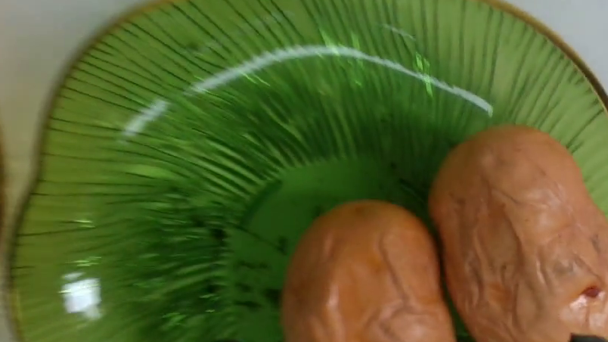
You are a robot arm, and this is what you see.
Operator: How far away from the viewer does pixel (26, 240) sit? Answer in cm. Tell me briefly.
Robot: Roughly 26.4 cm from the viewpoint.
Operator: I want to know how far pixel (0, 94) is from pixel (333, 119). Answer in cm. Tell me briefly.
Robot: approx 13.4 cm
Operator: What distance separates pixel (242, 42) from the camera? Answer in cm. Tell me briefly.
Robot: Approximately 24.5 cm.
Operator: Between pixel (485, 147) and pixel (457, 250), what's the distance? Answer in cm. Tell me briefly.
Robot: That's roughly 3.3 cm.
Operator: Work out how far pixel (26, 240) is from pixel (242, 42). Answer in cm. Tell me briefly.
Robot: About 10.8 cm, straight-line.
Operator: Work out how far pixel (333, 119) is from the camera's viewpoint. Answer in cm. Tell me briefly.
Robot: I'd say 25.6 cm.
